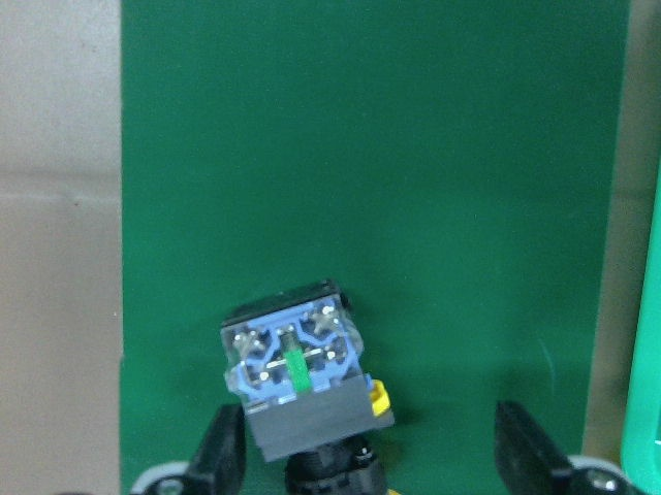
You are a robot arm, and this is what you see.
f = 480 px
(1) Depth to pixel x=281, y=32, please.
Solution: 13.4 cm
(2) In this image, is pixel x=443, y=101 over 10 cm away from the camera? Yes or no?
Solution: yes
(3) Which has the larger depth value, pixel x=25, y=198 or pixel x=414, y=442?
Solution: pixel x=25, y=198
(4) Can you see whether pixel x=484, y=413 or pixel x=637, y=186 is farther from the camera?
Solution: pixel x=637, y=186
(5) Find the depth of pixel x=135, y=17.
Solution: 13.2 cm
